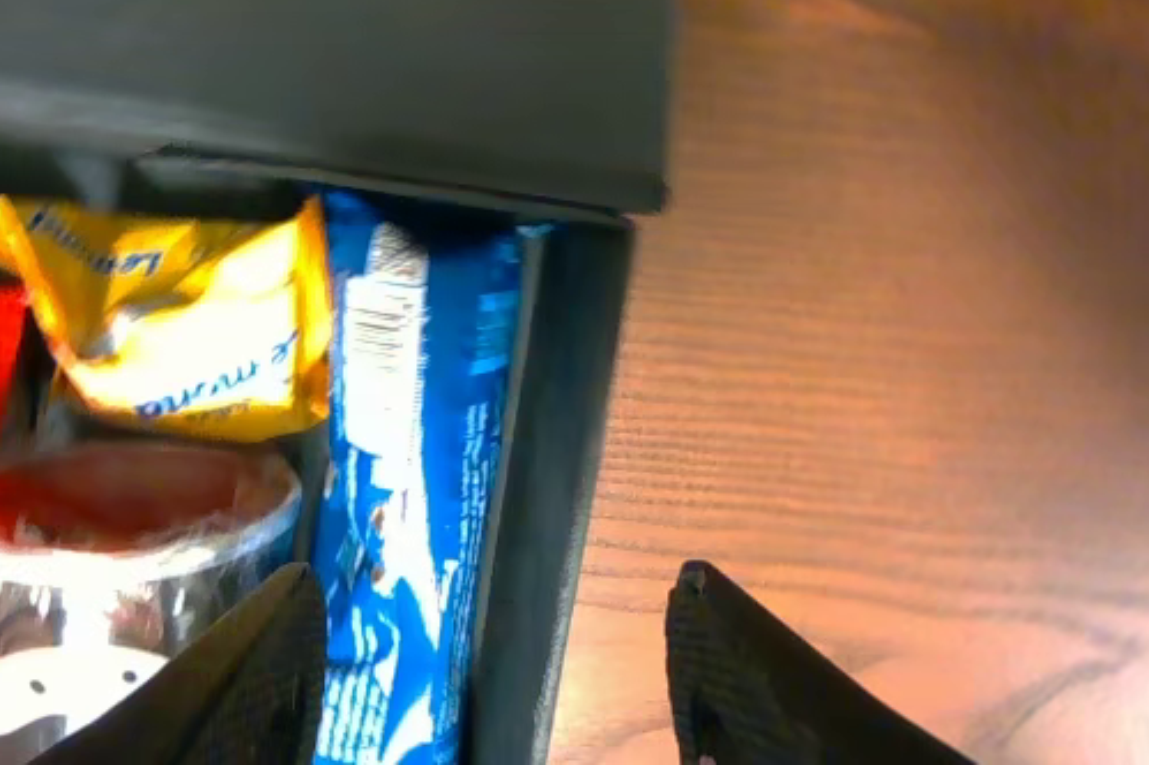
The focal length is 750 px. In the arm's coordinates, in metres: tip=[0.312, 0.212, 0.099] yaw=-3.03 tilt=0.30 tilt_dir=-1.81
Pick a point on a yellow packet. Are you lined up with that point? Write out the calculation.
Yellow packet: at (180, 305)
Going straight down, the gripper lands at: (456, 463)
Gap right in the picture ≈ -0.056 m
Gap up in the picture ≈ 0.034 m
Picture right, in the arm's axes = (cos(yaw), sin(yaw)) = (cos(-3.03), sin(-3.03)) = (-0.994, -0.111)
Picture up, in the arm's axes = (-sin(yaw), cos(yaw)) = (0.111, -0.994)
Move = gap right · picture right + gap up · picture up = -0.056 · (-0.994, -0.111) + 0.034 · (0.111, -0.994) = (0.059, -0.028) m
Goal = tip + move = (0.312, 0.212) + (0.059, -0.028) = (0.371, 0.184) m
Length of the move = √(0.059² + (-0.028)²) = 0.065 m
Lined up (within 0.02 m)? 0.065 ≥ 0.02, so no
